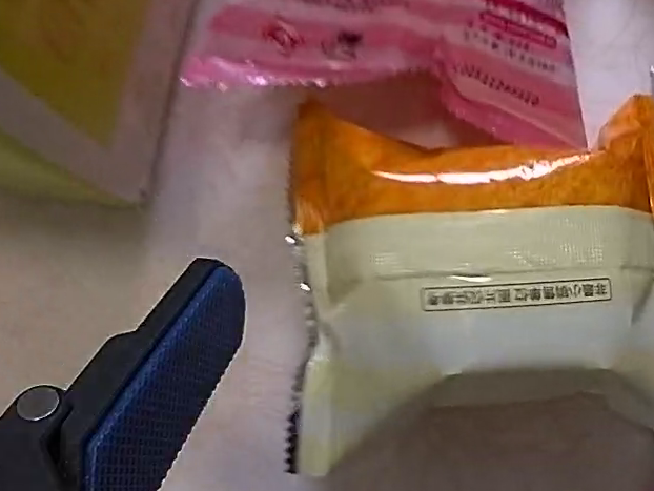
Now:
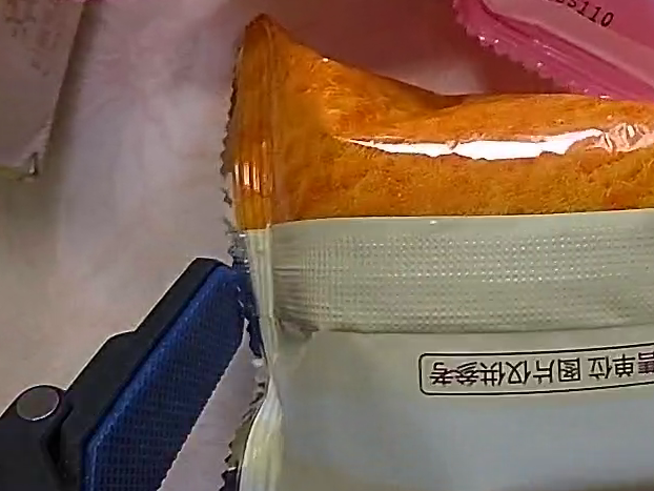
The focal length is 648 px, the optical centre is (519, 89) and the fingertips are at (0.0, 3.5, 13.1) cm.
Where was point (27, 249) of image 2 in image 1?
[124, 262]
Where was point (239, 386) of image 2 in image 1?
[298, 337]
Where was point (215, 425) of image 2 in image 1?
[283, 364]
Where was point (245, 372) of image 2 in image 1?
[301, 329]
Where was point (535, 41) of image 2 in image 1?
[490, 114]
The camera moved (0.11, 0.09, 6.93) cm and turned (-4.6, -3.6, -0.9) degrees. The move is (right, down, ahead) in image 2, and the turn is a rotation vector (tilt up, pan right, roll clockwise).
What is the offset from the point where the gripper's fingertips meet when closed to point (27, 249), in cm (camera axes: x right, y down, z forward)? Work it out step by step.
Same point in image 1: (124, 262)
Lens distortion: too large to triangulate
Depth by eye: about 11.6 cm
Right of the camera: about -11.5 cm
Down from the camera: about 3.8 cm
Offset = (right, down, depth) - fingertips = (-11.5, 3.8, 11.6) - (0.0, 3.5, 13.1) = (-11.5, 0.3, -1.5) cm
Is that point where the fingertips would close? no
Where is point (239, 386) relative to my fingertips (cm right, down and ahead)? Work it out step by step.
Same point in image 1: (298, 337)
Lens distortion: too large to triangulate
Depth by eye: about 11.4 cm
Right of the camera: about -5.8 cm
Down from the camera: about 6.1 cm
Offset = (right, down, depth) - fingertips = (-5.8, 6.1, 11.4) - (0.0, 3.5, 13.1) = (-5.8, 2.6, -1.7) cm
Is that point where the fingertips would close? no
